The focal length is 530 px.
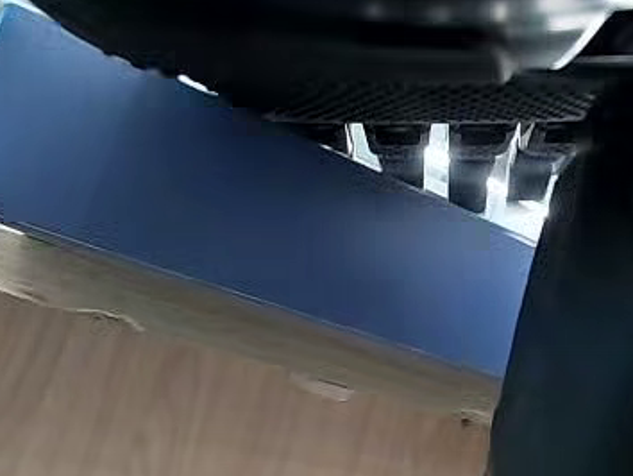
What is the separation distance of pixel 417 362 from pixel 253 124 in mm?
57

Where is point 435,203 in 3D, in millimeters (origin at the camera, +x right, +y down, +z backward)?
(25, -7, -109)

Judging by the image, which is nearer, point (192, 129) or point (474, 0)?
point (474, 0)

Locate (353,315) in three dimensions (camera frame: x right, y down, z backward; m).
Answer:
(0.007, 0.015, -0.102)

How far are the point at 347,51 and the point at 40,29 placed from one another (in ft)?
0.216

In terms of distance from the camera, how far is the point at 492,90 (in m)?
0.063

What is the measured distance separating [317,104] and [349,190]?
0.106 feet

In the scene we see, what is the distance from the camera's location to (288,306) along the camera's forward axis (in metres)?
0.100

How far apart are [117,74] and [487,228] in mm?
74

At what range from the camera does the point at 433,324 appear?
0.345ft

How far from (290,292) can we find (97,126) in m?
0.042

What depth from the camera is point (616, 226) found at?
0.165 feet

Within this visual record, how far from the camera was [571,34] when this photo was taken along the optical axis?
0.048 metres

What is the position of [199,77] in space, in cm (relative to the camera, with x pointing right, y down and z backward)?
(-1.3, -1.9, -7.0)

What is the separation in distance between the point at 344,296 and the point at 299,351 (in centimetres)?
2.6

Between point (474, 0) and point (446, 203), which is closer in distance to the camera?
point (474, 0)

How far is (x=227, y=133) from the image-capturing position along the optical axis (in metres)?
0.102

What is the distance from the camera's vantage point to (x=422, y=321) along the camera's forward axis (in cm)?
10.5

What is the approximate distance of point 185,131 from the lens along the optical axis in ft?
0.332

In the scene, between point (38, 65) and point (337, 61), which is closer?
point (337, 61)

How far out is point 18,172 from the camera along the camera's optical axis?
0.318 feet
